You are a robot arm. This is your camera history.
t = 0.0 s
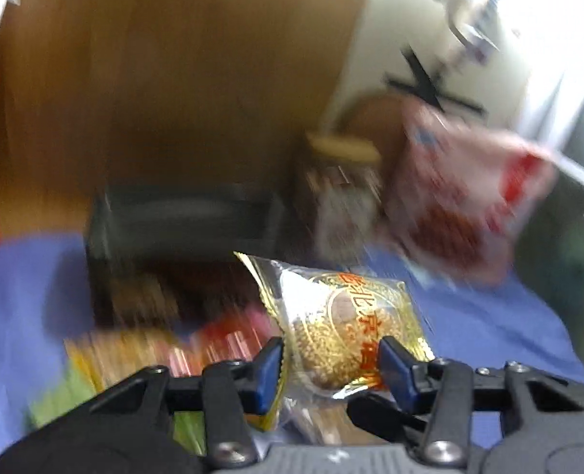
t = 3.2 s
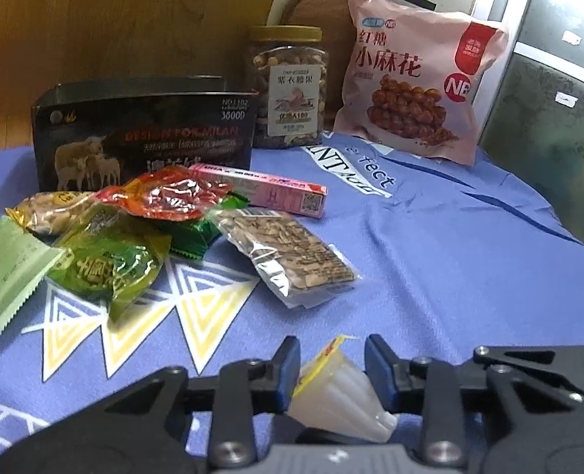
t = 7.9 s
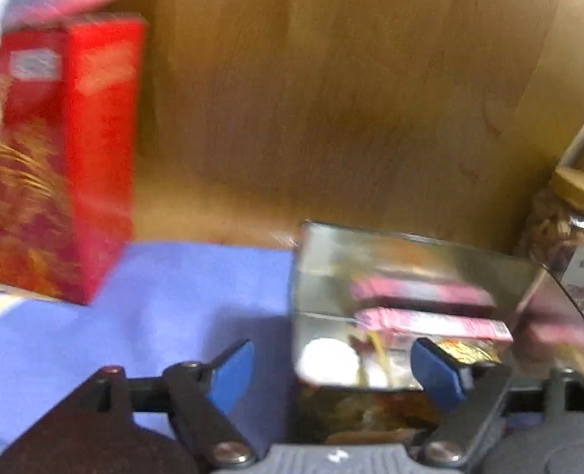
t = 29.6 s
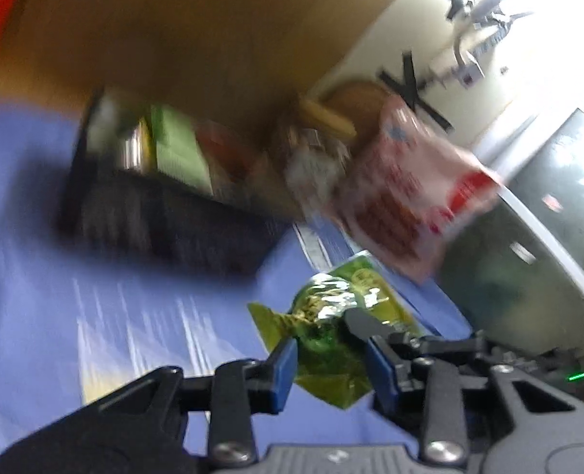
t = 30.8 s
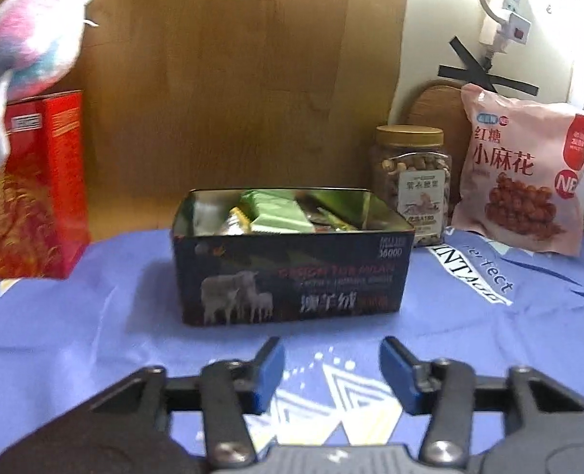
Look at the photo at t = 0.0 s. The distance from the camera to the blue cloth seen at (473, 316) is 41 cm.
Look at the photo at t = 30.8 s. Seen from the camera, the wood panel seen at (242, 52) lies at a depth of 39 cm.
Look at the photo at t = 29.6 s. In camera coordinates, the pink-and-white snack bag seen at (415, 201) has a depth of 51 cm.
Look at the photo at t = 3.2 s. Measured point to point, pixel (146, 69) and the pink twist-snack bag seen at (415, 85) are 35 cm apart.
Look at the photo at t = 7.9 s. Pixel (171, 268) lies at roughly 27 cm from the camera.
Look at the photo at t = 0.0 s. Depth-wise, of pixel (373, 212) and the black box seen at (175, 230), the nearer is the black box seen at (175, 230).
